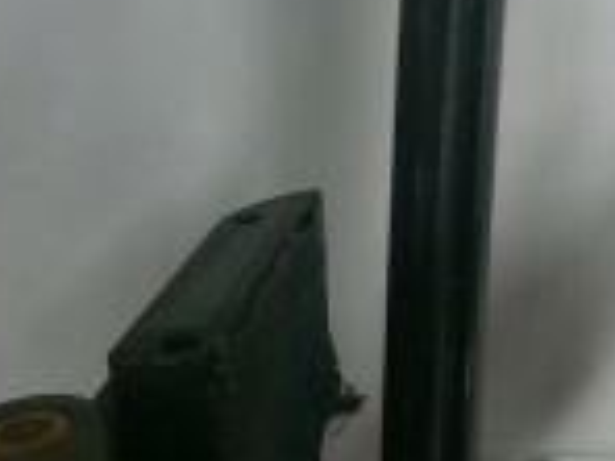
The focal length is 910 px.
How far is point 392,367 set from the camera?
0.09m

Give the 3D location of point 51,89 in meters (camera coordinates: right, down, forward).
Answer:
(-0.036, -0.021, 0.141)

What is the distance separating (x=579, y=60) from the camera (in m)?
0.13

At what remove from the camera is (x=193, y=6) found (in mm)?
137

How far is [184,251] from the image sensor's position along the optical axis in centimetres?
13.2

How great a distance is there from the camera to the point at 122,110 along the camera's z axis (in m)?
0.14

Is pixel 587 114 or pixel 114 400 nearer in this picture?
pixel 114 400

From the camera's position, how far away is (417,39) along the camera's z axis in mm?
86

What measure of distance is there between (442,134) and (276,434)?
3.2cm

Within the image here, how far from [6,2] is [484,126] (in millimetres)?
82

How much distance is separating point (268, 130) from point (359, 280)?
2.6cm

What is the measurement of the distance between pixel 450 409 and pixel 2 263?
0.08 metres

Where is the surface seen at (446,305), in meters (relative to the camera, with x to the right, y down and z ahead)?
(0.014, 0.008, 0.090)

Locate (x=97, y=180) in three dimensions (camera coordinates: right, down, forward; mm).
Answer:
(-30, -7, 143)

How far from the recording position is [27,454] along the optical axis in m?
0.07

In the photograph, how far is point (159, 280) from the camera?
132 mm

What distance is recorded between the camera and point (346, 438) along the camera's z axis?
0.14 metres

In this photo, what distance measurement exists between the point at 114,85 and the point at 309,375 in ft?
0.20

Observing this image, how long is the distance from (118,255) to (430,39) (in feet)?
0.23
